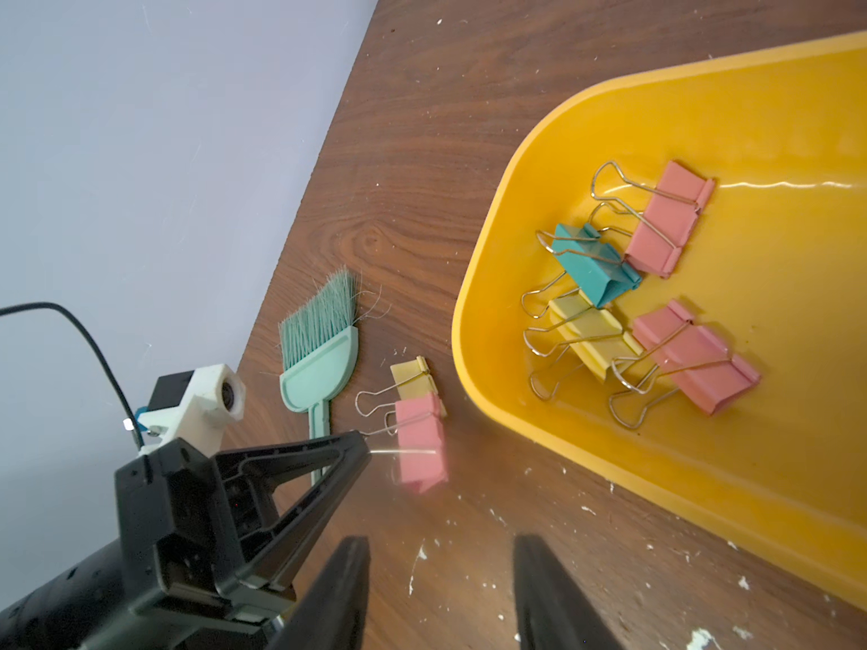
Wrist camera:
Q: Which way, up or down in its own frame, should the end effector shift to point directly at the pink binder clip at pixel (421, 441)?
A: In the gripper's frame, the vertical direction toward the pink binder clip at pixel (421, 441) is down.
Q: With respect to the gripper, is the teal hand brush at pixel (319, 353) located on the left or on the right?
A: Going by the photo, left.
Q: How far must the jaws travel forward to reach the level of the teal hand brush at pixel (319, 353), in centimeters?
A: About 28.6 centimeters.
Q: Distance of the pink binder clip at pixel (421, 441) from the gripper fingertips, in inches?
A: Around 6.7 inches, I'd say.
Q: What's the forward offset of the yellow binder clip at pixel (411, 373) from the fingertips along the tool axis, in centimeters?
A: Approx. 19.6 centimeters.
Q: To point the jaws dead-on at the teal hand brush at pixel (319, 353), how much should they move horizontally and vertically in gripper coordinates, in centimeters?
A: To line the gripper up with the teal hand brush at pixel (319, 353) in its own frame, it should move 10.8 centimeters left and 9.9 centimeters down.
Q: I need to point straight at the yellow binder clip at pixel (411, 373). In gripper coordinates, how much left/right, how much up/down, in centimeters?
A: The gripper should go 0.9 centimeters left and 6.7 centimeters down.
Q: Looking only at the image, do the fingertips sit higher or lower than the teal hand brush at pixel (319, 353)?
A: The fingertips are lower in the image.
